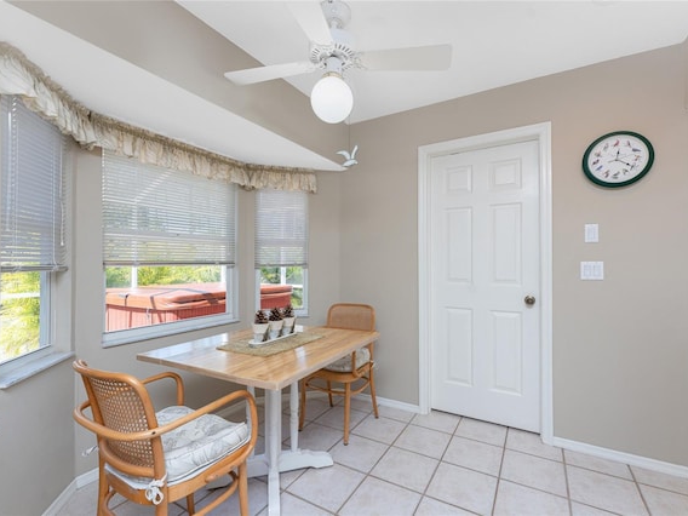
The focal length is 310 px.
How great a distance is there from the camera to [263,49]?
1.91m

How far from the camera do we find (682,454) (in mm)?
1726

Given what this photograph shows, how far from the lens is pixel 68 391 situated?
1804 mm

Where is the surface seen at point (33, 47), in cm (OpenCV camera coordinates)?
(-121, -82, 130)

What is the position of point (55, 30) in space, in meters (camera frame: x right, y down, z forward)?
(-1.04, -0.83, 1.20)

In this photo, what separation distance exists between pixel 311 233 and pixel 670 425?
2.85 m

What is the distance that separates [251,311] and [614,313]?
8.86 ft

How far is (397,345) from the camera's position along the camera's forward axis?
2712 mm

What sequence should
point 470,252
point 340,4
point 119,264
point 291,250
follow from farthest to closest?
point 291,250 → point 470,252 → point 119,264 → point 340,4

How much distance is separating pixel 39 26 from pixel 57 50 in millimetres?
132

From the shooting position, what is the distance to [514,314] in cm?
231

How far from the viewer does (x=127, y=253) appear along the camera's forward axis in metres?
2.12

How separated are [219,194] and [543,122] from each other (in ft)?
8.25

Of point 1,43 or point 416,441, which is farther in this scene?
point 416,441

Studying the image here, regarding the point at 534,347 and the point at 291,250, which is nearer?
the point at 534,347

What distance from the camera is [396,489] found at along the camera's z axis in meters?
1.73

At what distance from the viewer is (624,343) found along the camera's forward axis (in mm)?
1874

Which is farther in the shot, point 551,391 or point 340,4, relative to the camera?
point 551,391

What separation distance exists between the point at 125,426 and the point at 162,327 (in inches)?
51.6

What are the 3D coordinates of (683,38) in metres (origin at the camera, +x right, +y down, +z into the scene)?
(1.95, -1.26, 1.69)

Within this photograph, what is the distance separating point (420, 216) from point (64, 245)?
233 cm

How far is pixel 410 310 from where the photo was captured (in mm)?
2661

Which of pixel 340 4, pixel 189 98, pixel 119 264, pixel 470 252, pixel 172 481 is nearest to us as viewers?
pixel 172 481
